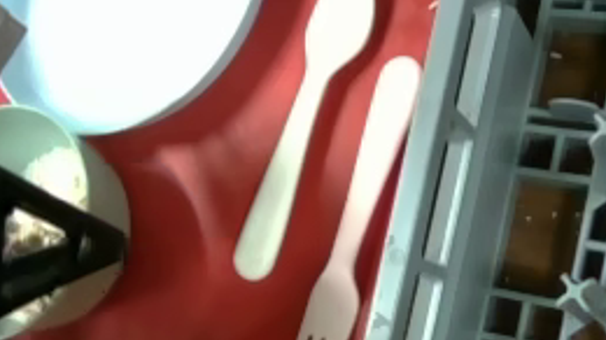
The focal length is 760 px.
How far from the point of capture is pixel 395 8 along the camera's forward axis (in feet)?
1.207

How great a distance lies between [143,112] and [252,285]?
0.112 metres

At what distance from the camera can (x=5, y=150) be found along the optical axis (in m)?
0.429

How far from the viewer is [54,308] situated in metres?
0.384

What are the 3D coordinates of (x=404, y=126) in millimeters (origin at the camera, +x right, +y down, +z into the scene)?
(47, -19, 344)

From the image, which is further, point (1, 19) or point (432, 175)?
point (1, 19)

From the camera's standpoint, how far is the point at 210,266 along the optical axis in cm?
38.1

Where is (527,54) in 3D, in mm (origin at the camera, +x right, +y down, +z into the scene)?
(93, -47, 306)

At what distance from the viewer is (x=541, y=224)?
1.020 feet

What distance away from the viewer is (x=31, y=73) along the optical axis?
0.464 meters

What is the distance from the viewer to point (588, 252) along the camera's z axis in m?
0.293

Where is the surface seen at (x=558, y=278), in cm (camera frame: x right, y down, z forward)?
(10.6, 4.5, 30.2)

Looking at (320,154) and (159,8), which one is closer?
(320,154)

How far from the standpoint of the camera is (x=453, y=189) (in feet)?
0.888

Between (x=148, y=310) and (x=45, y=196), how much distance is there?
0.293 ft

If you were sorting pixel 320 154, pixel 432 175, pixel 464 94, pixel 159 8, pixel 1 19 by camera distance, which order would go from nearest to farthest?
pixel 432 175, pixel 464 94, pixel 1 19, pixel 320 154, pixel 159 8

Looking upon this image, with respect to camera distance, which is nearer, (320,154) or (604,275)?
(604,275)

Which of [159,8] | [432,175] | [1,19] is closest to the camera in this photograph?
[432,175]

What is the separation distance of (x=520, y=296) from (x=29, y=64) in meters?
0.315

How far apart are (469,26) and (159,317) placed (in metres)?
0.214

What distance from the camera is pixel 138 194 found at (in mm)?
412

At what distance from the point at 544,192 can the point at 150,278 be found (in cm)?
20.2

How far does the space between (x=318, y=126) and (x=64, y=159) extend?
13.7cm
